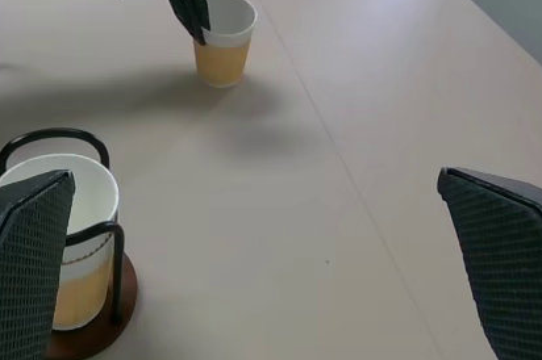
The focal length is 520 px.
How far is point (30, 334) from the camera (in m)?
0.079
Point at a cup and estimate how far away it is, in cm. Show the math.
Location: (219, 59)
Edges: (204, 36), (248, 47)
Span in the image = sqrt((248 - 204)^2 + (47 - 36)^2) = 45 px
Physical span: about 5.0 cm
Depth = focal length * physical span / span in the image = 520 * 5.0 / 45 = 57.8 cm
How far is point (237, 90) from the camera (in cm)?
58.9
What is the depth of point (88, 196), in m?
0.307
